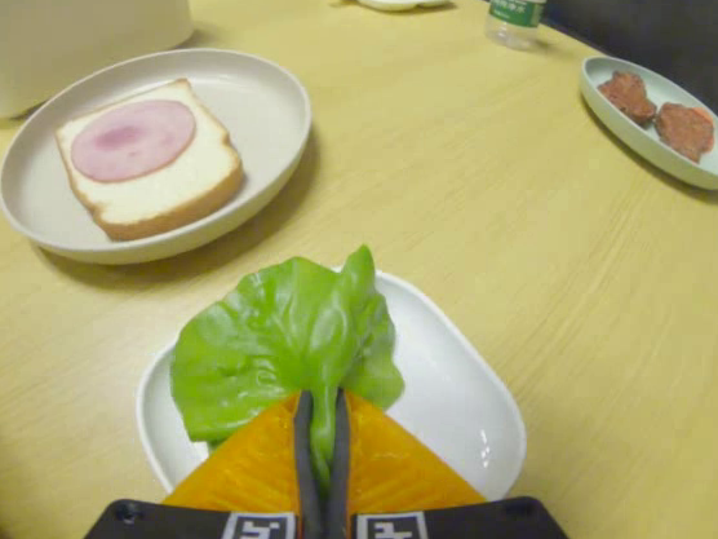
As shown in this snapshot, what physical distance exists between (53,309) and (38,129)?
15.3 centimetres

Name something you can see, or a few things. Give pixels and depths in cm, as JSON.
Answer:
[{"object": "white tray", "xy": [457, 397], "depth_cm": 18.2}, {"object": "toaster", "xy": [63, 13], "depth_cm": 21.4}, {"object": "greens", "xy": [282, 344], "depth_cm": 14.8}, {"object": "plate", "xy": [256, 97], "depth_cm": 27.5}, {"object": "worktop", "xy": [528, 208], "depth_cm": 26.2}]

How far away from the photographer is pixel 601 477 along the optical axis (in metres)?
0.167

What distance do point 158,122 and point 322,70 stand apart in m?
0.173

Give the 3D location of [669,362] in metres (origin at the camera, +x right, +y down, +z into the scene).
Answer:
(0.188, 0.069, 0.200)

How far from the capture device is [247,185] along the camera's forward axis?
23.4cm

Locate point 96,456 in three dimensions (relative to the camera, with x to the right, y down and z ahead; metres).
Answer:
(-0.118, 0.103, 0.149)

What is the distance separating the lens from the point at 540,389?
19.6 cm

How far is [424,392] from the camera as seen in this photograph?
0.601 ft

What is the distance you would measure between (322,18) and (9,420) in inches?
20.63

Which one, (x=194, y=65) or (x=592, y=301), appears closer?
(x=592, y=301)

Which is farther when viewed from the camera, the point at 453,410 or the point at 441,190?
the point at 441,190

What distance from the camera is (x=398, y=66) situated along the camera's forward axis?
0.353 metres

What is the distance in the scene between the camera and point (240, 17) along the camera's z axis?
0.406 meters

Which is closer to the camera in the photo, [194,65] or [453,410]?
[453,410]

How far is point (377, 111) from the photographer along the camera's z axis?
1.013 feet

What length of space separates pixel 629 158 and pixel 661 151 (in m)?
0.034

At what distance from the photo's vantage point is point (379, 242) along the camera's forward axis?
0.787 feet
